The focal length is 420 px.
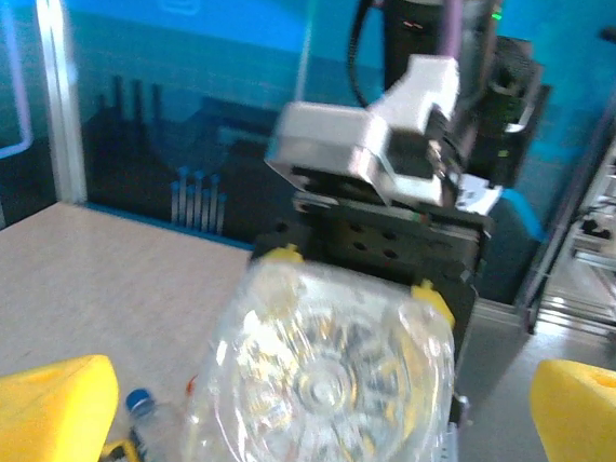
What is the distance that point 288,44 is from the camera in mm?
736

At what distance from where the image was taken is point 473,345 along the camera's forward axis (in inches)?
29.23

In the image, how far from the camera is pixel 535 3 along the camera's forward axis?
2.070 ft

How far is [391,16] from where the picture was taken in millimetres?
191

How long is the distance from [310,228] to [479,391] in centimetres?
57.9

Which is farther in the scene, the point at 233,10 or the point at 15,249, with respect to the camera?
the point at 15,249

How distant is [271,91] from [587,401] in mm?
772

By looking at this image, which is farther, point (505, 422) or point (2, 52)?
point (2, 52)

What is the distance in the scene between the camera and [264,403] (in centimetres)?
10.2

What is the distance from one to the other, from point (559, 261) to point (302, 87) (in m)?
0.57

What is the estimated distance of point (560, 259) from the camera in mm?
766

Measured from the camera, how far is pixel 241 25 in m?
0.74

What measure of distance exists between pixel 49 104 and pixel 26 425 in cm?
97.6

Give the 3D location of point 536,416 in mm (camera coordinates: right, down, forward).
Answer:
(50, 40, 90)

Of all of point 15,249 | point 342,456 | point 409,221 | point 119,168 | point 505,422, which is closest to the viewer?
point 342,456

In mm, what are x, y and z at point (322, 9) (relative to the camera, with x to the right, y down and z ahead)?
(24, -372, 697)

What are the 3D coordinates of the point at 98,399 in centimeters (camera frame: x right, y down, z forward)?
(-4.4, 3.5, 8.8)

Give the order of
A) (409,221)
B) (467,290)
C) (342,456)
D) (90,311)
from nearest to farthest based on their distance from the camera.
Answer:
(342,456) → (467,290) → (409,221) → (90,311)

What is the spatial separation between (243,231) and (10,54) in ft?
1.76

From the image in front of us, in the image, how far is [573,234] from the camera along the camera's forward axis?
0.74 meters

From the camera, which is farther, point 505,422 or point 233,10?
point 233,10

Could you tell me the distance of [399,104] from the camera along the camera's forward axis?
14.3 cm

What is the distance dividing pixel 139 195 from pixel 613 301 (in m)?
1.11
